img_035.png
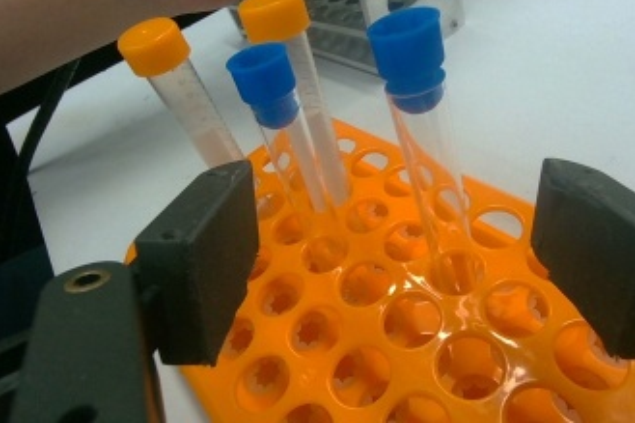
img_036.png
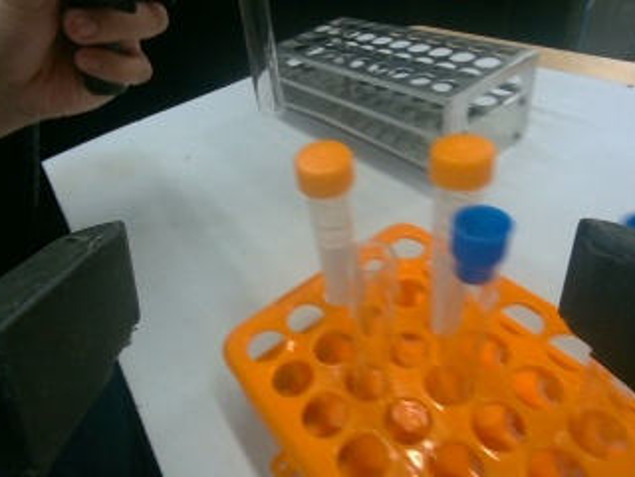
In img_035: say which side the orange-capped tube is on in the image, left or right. left
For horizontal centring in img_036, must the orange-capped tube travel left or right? left
